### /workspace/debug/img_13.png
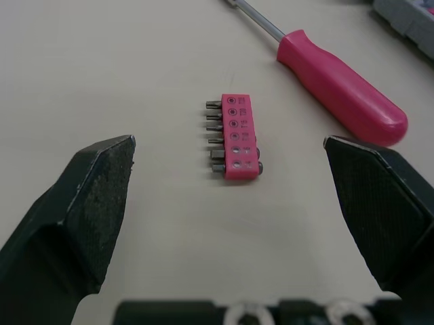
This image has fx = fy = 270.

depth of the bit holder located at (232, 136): 13.5 centimetres.
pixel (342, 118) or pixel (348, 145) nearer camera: Pixel (348, 145).
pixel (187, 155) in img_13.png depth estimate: 13.7 centimetres.
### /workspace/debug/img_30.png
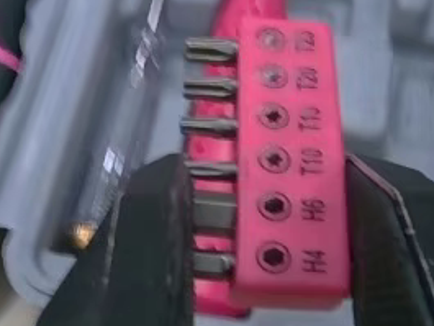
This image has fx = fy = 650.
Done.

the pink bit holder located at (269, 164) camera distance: 9.7 centimetres.
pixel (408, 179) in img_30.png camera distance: 8.1 centimetres.
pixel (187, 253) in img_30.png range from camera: 7.3 centimetres.
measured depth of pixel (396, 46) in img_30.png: 19.6 centimetres.
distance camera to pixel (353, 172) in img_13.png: 7.8 centimetres.
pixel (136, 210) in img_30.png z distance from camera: 7.5 centimetres.
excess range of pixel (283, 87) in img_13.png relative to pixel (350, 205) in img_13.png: 9.0 centimetres.
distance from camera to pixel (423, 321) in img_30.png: 6.0 centimetres.
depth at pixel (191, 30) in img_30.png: 20.1 centimetres.
